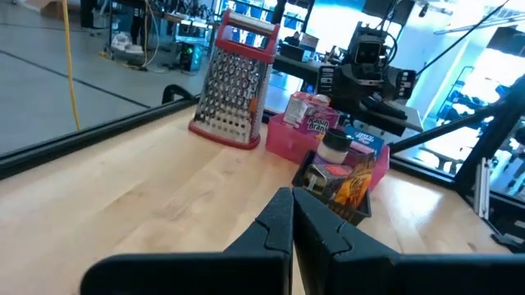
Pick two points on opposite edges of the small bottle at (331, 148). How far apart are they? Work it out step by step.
True size ≈ 4.4 cm
Edges: (320, 143), (345, 156)
Apparent size = sqrt((345 - 320)^2 + (156 - 143)^2) = 28 px
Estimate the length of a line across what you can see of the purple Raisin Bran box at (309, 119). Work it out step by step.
True size ≈ 6.9 cm
Edges: (302, 133), (318, 102)
Apparent size = sqrt((318 - 302)^2 + (133 - 102)^2) = 35 px
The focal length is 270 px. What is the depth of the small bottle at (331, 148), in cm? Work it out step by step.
Depth = focal length * true size / apparent size = 270 * 4.4 / 28 = 42.4 cm
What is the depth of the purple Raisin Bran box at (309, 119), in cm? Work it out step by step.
Depth = focal length * true size / apparent size = 270 * 6.9 / 35 = 53.2 cm
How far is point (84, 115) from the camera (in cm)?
219.5
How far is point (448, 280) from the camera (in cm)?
3.6
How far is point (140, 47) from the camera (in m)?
3.913
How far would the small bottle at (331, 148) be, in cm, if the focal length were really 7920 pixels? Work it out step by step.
Depth = focal length * true size / apparent size = 7920 * 4.4 / 28 = 1244.6 cm
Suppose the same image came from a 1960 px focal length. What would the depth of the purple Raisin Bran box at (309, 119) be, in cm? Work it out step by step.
Depth = focal length * true size / apparent size = 1960 * 6.9 / 35 = 386.4 cm
